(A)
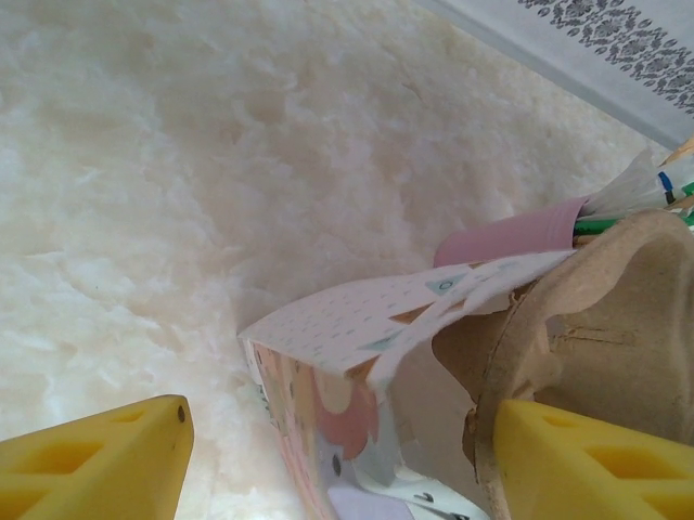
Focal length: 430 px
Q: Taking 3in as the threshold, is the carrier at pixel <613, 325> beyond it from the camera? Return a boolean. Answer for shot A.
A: true
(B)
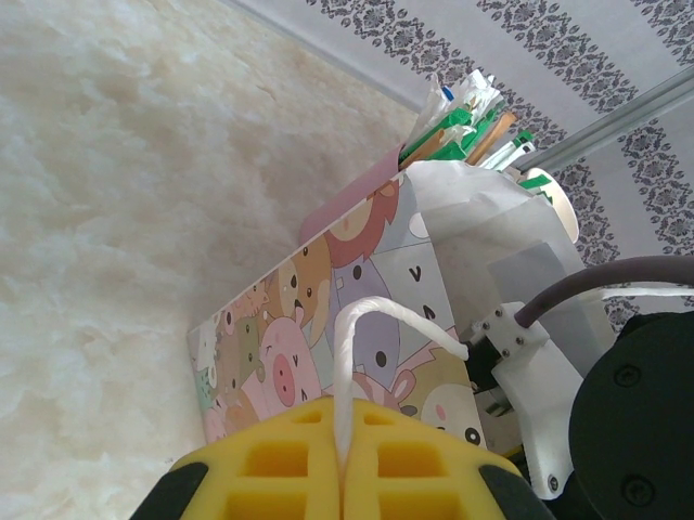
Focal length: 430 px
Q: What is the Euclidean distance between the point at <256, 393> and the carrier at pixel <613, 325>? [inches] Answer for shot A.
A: approx 10.5in
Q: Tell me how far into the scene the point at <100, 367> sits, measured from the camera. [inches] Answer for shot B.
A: Roughly 12.2in.
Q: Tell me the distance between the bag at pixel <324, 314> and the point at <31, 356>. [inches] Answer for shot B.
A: Around 8.8in, point to point.
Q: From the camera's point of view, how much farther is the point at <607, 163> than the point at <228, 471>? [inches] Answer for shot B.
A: Around 30.1in deeper.
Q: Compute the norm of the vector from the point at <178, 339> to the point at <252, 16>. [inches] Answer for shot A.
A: Roughly 11.7in in a straight line.
